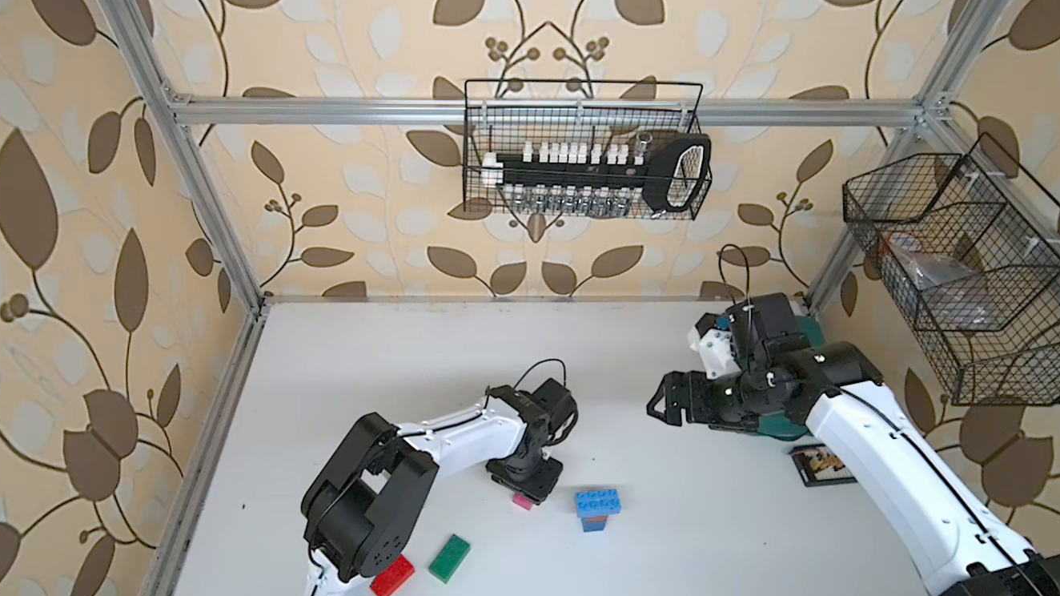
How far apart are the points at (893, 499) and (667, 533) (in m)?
0.47
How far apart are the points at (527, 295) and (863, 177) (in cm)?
62.9
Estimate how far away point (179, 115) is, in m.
0.93
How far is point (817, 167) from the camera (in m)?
1.03
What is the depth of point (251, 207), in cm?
109.5
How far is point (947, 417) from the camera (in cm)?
91.7
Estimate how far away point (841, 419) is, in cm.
52.2
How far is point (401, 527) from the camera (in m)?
0.54
